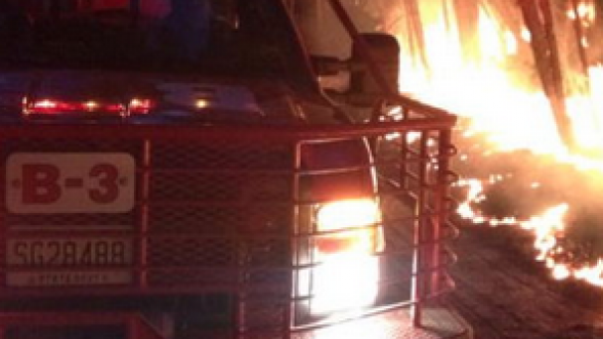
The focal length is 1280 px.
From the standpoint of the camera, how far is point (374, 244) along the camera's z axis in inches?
183

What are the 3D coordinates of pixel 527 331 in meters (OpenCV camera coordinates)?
(1.30, 0.94, 7.38)

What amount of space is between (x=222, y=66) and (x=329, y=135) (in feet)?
6.07

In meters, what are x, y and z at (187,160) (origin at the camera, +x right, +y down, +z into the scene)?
(-0.37, -0.03, 4.22)

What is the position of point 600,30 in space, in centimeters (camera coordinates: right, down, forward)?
(557, -259, 2352)

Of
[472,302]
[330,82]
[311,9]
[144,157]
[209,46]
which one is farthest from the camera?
[311,9]

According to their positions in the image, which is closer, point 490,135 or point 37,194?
point 37,194

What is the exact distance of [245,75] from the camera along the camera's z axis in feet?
18.7

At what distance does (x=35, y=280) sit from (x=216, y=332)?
625 mm

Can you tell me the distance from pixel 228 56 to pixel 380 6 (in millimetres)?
35480

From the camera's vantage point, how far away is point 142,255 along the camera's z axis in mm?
4040

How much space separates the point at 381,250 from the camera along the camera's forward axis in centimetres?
466

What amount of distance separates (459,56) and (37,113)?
23601 mm

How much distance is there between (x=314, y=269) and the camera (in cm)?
431

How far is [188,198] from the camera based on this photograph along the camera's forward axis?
166 inches

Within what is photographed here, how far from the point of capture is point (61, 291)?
13.5 feet

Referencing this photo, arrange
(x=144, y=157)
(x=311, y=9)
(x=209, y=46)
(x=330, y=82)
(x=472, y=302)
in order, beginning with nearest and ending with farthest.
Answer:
(x=144, y=157) → (x=209, y=46) → (x=472, y=302) → (x=330, y=82) → (x=311, y=9)

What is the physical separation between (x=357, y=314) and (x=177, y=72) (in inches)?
60.7

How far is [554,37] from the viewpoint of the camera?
13848mm

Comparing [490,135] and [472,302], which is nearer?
[472,302]

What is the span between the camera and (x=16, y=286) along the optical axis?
4.08 metres

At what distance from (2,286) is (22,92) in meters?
0.89

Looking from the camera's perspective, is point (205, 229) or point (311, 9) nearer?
point (205, 229)
